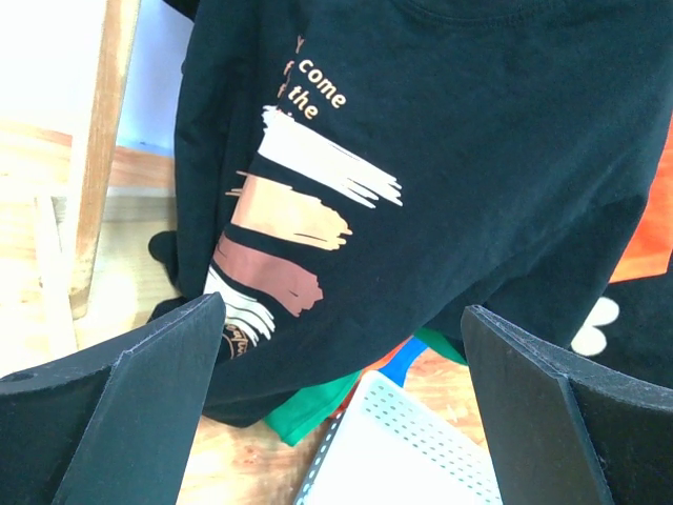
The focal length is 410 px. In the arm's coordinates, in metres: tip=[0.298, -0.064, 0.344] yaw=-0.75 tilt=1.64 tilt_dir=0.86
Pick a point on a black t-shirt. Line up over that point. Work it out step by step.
Black t-shirt: at (473, 158)
Spot straight below the gripper: below the picture
Gap right in the picture ≈ 0.074 m
Gap up in the picture ≈ 0.124 m
Picture right, in the arm's axes = (cos(yaw), sin(yaw)) = (cos(-0.75), sin(-0.75)) = (0.732, -0.682)
Picture up, in the arm's axes = (-sin(yaw), cos(yaw)) = (0.682, 0.732)
Move = gap right × picture right + gap up × picture up = 0.074 × (0.732, -0.682) + 0.124 × (0.682, 0.732) = (0.139, 0.040) m
Target = tip + move = (0.298, -0.064) + (0.139, 0.040) = (0.437, -0.024) m
Distance to move = √(0.139² + 0.040²) = 0.145 m
Lined up already (within 0.02 m)? 0.145 ≥ 0.02, so no
